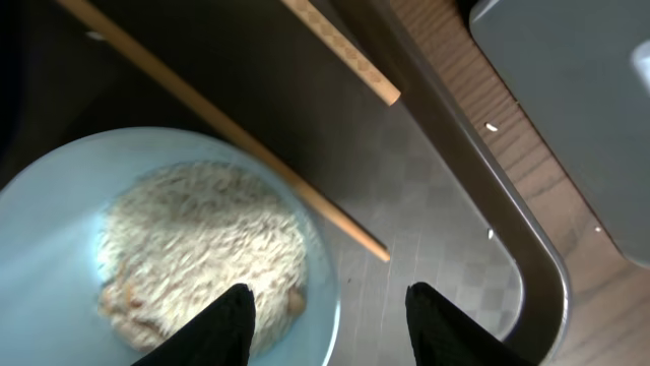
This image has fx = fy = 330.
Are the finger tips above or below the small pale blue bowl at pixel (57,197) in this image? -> Below
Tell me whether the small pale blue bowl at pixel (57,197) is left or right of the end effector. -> Left
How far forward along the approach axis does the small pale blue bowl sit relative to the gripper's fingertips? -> 0.028 metres
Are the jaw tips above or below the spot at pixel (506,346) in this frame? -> Above
